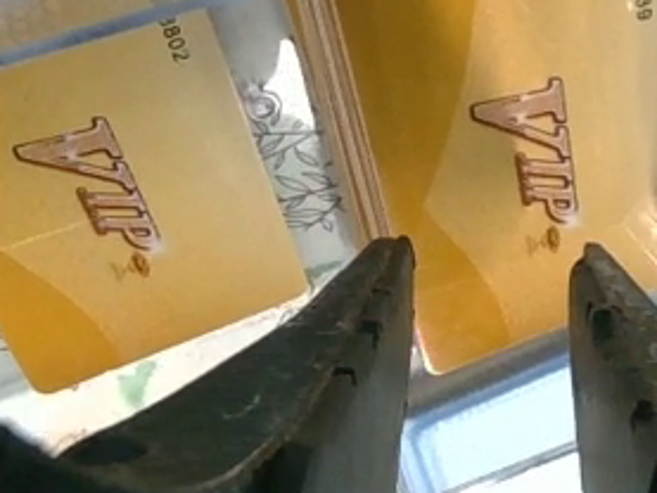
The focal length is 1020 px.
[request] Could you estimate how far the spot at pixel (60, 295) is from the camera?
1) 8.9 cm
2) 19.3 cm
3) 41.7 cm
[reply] 2) 19.3 cm
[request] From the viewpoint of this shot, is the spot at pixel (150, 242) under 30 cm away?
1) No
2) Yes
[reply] 2) Yes
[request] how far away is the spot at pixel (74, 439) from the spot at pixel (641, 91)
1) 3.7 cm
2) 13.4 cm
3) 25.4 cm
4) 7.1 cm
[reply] 2) 13.4 cm
